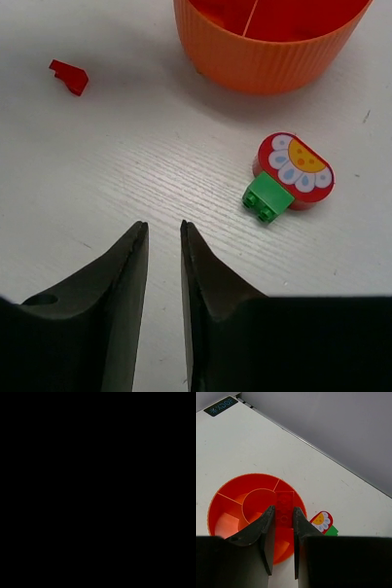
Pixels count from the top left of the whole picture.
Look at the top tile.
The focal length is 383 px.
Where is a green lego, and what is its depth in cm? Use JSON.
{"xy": [268, 198], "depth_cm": 28.5}
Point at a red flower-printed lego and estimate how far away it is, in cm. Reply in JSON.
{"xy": [295, 168], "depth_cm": 28.9}
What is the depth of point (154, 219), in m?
0.316
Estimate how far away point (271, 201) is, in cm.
28.4
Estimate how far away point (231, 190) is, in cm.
32.0
